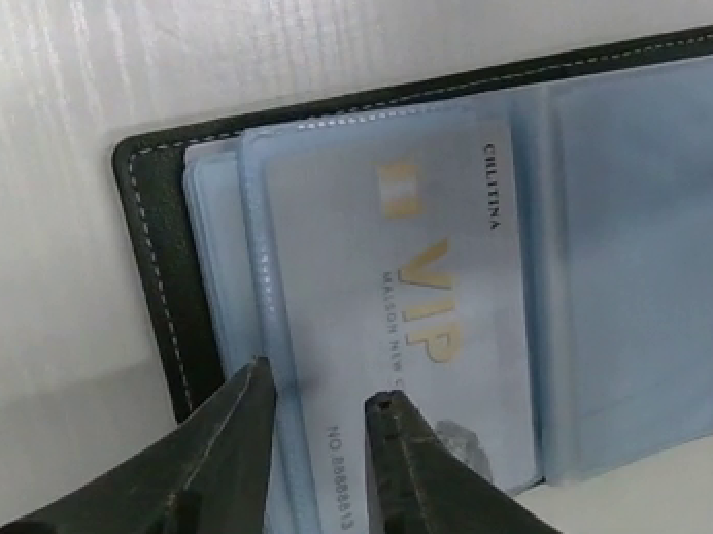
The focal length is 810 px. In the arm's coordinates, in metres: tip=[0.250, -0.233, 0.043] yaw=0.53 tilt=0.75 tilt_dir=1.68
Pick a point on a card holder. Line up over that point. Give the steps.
Card holder: at (652, 267)
Going straight down, the gripper lands at: (284, 379)
Gap right in the image ≈ 0.093 m
Gap up in the image ≈ 0.018 m
Image right, in the arm's axes = (cos(yaw), sin(yaw)) = (cos(0.53), sin(0.53)) = (0.863, 0.506)
Image up, in the arm's axes = (-sin(yaw), cos(yaw)) = (-0.506, 0.863)
Move = gap right × image right + gap up × image up = 0.093 × (0.863, 0.506) + 0.018 × (-0.506, 0.863) = (0.071, 0.063) m
Target = tip + move = (0.250, -0.233) + (0.071, 0.063) = (0.321, -0.170) m
Length of the move = √(0.071² + 0.063²) = 0.095 m
Lined up before moving (within 0.02 m)? 0.095 ≥ 0.02, so no
